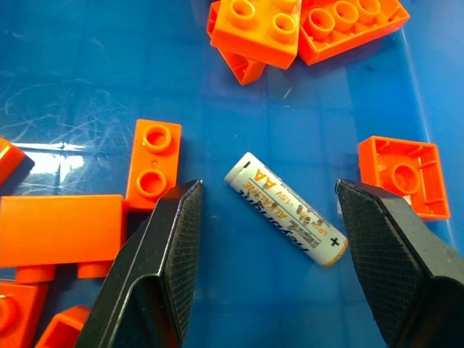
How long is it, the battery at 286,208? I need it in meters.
Roughly 0.051 meters
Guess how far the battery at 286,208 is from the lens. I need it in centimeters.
Roughly 10.5 centimeters
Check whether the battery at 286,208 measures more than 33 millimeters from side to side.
No
